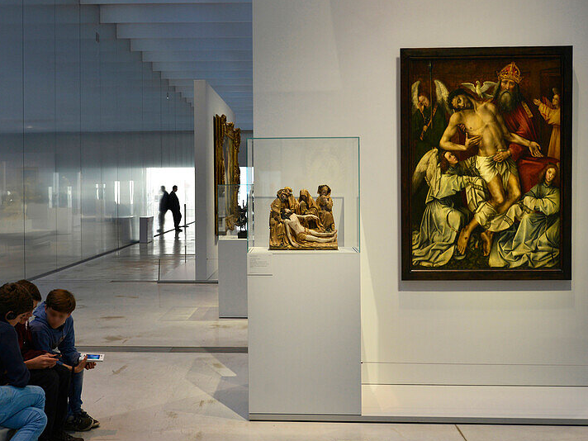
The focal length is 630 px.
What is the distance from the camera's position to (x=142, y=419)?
5.30 meters

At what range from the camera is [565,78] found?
5979 millimetres

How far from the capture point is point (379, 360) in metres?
6.19

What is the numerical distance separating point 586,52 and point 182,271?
11.0 metres

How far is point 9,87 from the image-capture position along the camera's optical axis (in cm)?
1197

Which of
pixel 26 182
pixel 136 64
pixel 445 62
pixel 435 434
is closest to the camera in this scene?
pixel 435 434

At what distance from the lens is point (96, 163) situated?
17603mm

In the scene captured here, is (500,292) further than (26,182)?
No

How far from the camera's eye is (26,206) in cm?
1303

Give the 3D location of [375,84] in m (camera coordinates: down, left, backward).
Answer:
(-1.30, -0.78, -6.10)

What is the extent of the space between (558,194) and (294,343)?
2.86 metres

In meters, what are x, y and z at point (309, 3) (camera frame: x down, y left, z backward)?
(-2.08, -0.14, -6.06)

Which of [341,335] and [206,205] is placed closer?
[341,335]

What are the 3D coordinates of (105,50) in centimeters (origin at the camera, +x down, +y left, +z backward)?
(-490, 545, -1796)

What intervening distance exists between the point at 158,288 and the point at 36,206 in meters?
3.55

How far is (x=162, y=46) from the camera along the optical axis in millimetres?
20127

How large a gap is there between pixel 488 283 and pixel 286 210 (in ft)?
7.09

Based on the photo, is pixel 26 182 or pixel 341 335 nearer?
pixel 341 335

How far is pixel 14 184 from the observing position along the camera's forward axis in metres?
12.4

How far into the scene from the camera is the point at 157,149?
79.9 feet

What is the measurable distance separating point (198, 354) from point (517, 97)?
4.42 metres

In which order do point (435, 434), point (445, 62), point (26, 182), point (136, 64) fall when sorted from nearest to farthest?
point (435, 434) < point (445, 62) < point (26, 182) < point (136, 64)

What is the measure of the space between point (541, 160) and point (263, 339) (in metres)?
3.06
